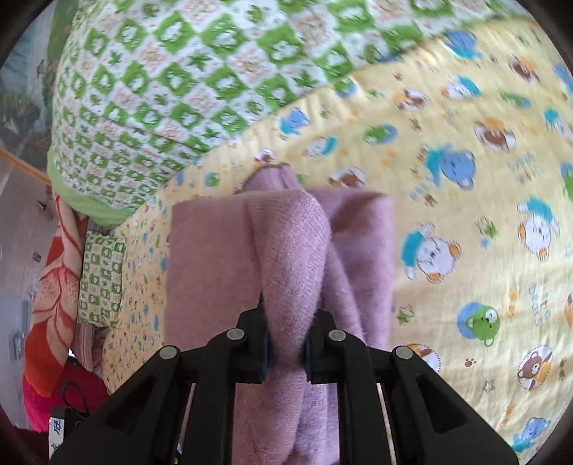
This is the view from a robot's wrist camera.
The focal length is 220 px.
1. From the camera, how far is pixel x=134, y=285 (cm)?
That's 49.9cm.
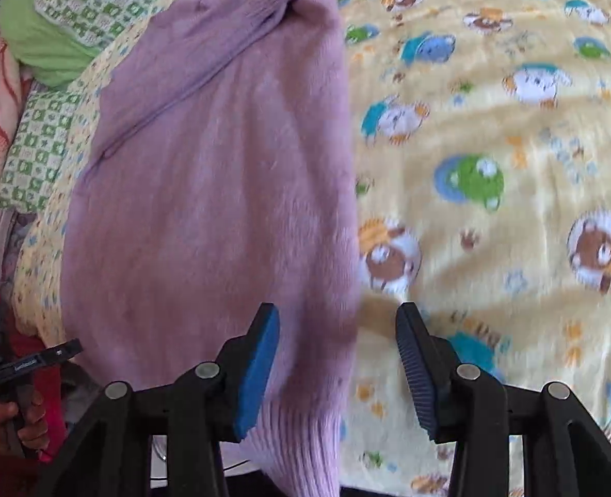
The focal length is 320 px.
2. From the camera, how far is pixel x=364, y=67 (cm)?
That's 16.9cm.
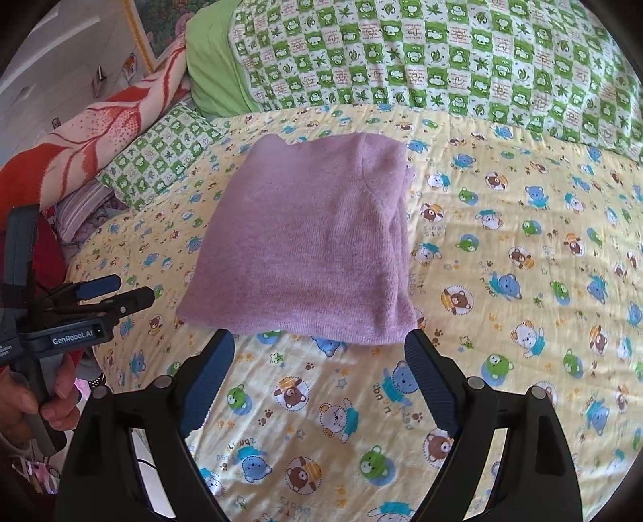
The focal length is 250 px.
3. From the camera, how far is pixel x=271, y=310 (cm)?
That's 19.2cm.
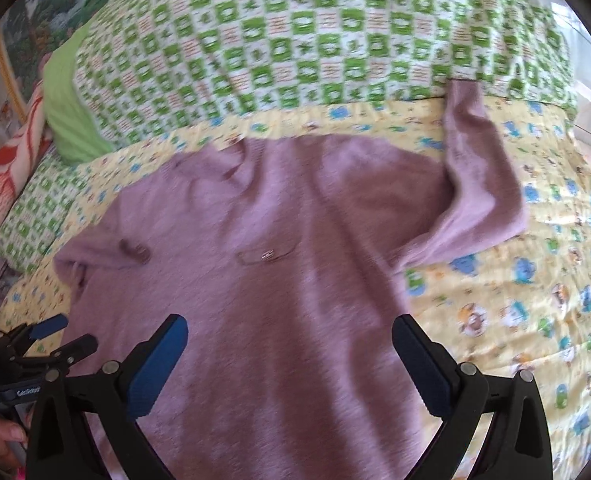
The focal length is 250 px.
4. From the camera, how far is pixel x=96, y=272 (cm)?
That's 29.8cm.
